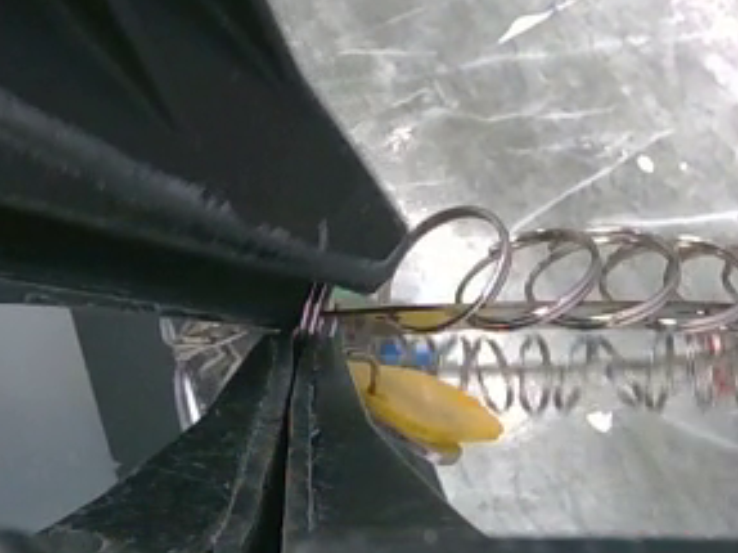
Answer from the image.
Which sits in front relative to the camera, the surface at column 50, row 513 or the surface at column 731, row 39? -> The surface at column 731, row 39
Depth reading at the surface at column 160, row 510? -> 8.4 cm
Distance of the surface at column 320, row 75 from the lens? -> 49.6 cm
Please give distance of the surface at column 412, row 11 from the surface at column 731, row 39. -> 14.7 cm
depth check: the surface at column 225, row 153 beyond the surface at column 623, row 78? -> No
